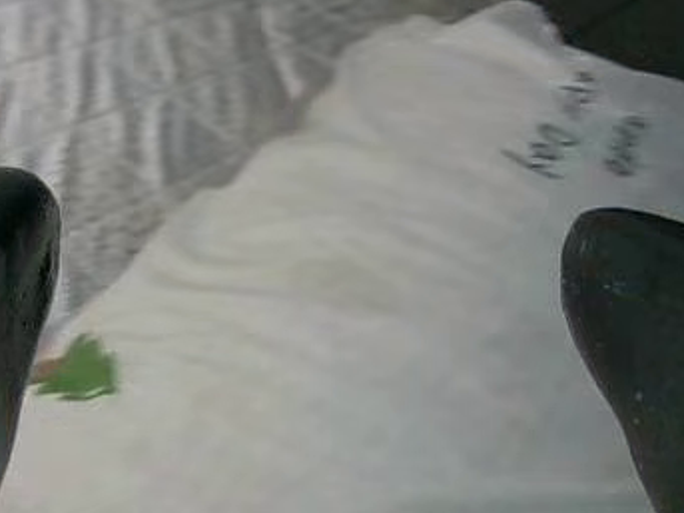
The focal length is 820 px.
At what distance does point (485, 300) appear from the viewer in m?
0.380

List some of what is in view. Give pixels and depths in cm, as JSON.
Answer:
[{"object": "small green scrap", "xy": [78, 376], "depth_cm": 35.2}, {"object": "pillow", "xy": [421, 356], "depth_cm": 35.3}]

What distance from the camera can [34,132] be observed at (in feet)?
2.042

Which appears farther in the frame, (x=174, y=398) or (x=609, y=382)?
(x=174, y=398)

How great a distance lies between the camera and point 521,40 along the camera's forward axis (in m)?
0.591

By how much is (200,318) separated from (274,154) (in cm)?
13.6

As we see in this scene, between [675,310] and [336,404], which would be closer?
[675,310]

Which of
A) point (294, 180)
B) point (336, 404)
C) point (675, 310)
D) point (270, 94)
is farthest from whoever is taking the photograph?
point (270, 94)

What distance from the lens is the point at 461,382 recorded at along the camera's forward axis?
1.140ft

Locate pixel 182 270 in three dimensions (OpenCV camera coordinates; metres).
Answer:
(-0.079, 0.007, 0.398)

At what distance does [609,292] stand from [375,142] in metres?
0.383

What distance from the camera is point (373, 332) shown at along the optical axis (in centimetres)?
35.9

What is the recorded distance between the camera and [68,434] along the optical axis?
0.332 metres

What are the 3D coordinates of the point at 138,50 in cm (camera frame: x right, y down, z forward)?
(-19.3, -19.5, 74.2)

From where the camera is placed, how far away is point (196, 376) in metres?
0.345

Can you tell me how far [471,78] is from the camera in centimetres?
55.0

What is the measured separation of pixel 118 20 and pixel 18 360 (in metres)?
0.749
